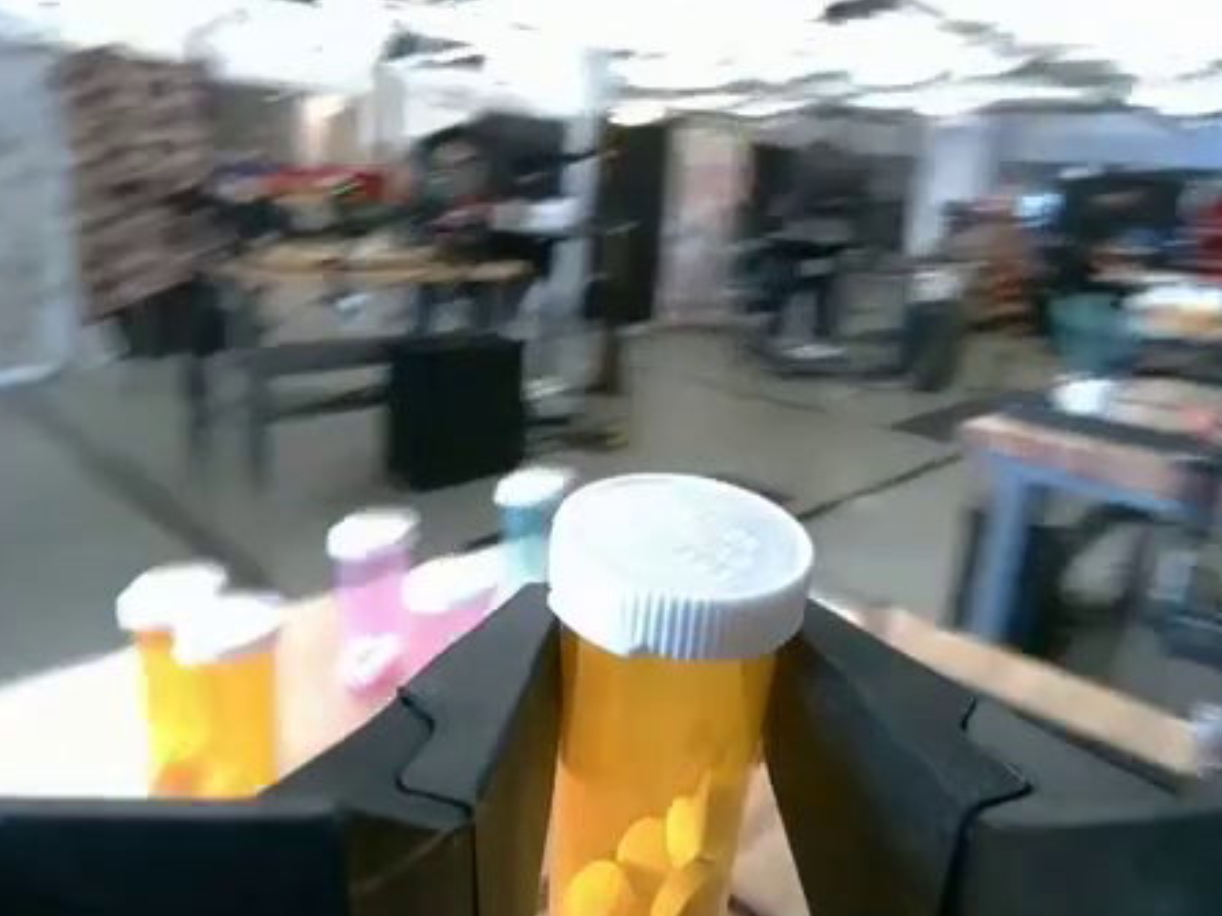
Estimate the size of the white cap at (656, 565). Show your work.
True size ~ 2.6 cm
Edges: (549, 559), (811, 574)
Apparent size = sqrt((811 - 549)**2 + (574 - 559)**2) = 262 px
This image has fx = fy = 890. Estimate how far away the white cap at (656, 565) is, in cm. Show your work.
Depth = focal length * true size / apparent size = 890 * 2.6 / 262 = 8.8 cm
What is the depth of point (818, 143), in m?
5.130
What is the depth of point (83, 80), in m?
3.827
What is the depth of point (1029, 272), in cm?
491.8
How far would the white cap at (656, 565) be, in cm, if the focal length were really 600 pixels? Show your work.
Depth = focal length * true size / apparent size = 600 * 2.6 / 262 = 6.0 cm
